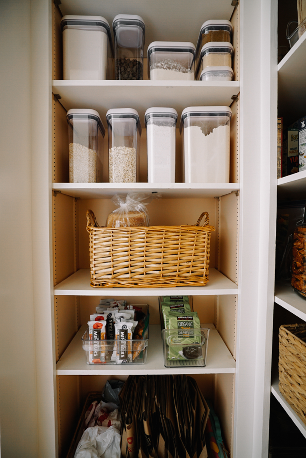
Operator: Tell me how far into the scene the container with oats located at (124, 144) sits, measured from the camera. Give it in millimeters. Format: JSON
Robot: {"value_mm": 862}
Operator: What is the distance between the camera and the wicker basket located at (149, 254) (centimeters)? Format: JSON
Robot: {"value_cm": 84.8}
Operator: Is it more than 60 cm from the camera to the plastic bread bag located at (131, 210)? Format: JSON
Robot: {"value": true}
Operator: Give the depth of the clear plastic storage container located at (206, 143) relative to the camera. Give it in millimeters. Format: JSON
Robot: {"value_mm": 841}
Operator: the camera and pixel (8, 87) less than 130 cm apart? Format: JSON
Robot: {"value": true}
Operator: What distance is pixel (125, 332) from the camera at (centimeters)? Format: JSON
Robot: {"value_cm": 86.5}
